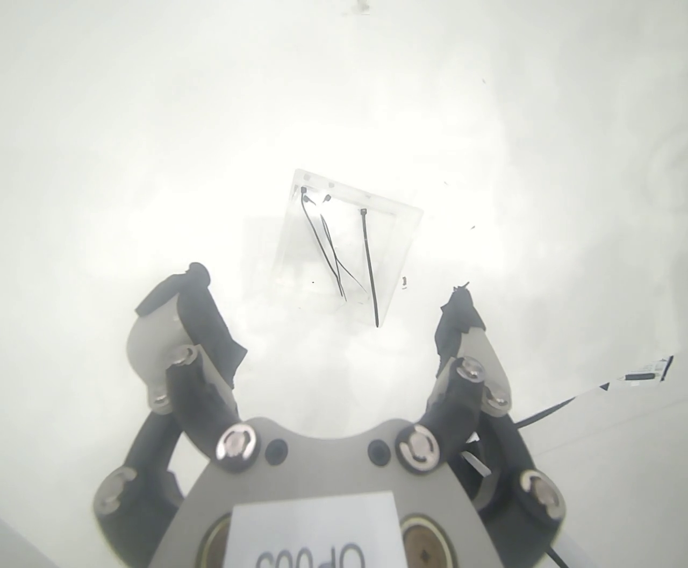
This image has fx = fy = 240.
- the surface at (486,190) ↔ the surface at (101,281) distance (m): 0.338
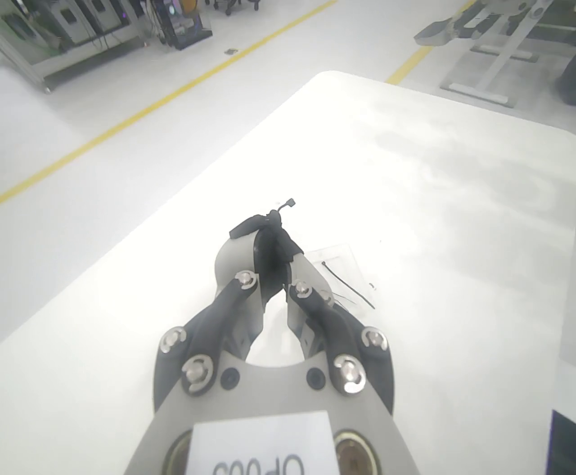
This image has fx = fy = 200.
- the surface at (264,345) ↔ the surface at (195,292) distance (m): 0.128
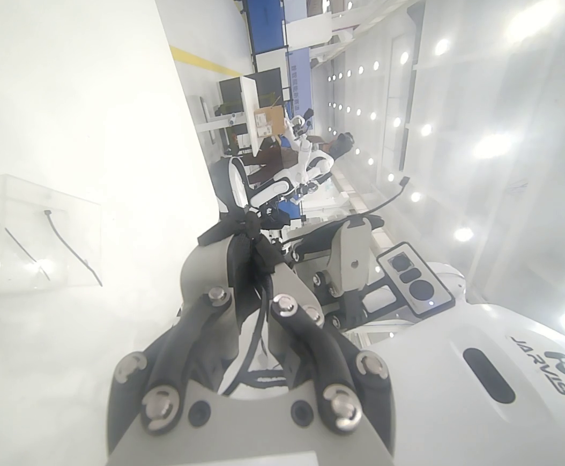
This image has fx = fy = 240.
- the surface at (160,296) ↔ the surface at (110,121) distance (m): 0.293
